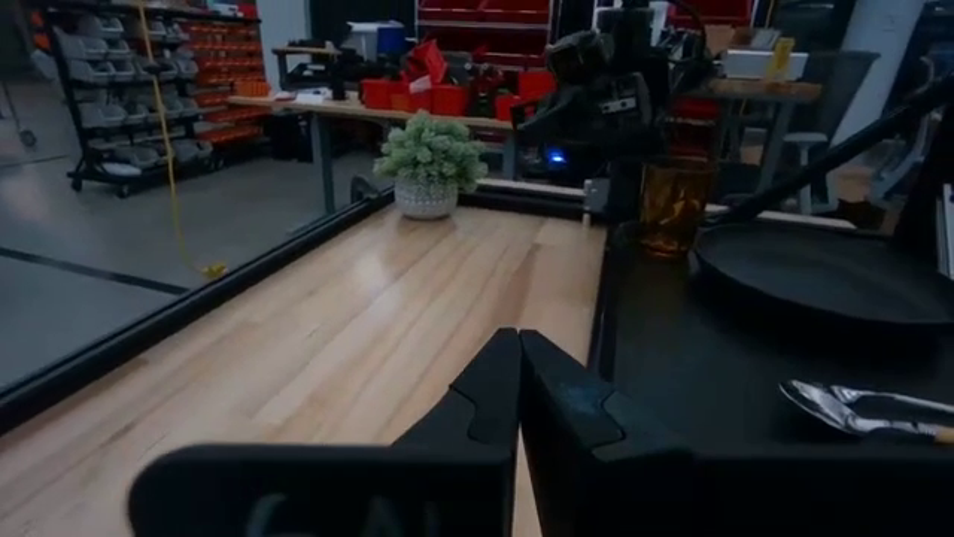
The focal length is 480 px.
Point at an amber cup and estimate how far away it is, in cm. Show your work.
Position in the image: (677, 178)
Endpoints: (641, 203), (703, 211)
Apparent size = sqrt((703 - 641)^2 + (211 - 203)^2) = 63 px
True size ≈ 7.5 cm
Distance from the camera = focal length * true size / apparent size = 480 * 7.5 / 63 = 57.1 cm
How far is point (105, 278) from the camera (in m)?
2.601
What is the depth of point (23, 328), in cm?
213.0
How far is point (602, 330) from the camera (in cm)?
39.9
